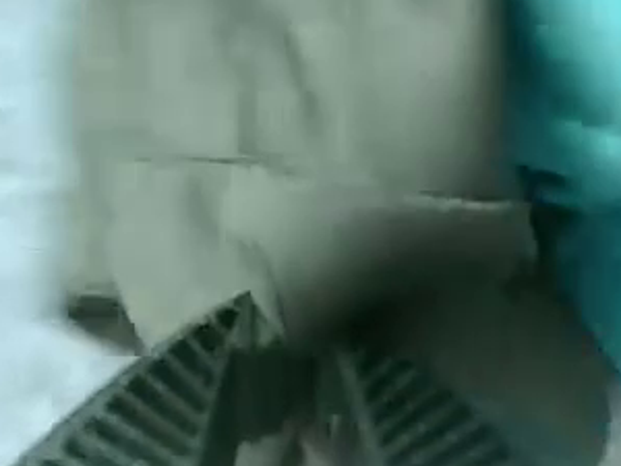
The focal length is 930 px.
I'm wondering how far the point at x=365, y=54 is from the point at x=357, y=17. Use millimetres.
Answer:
5 millimetres.
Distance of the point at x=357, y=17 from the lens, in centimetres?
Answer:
12.3 centimetres.
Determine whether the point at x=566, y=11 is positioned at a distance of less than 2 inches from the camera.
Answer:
No.
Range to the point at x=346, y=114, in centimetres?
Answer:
12.4 centimetres.
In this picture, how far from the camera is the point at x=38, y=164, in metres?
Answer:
0.228 metres.
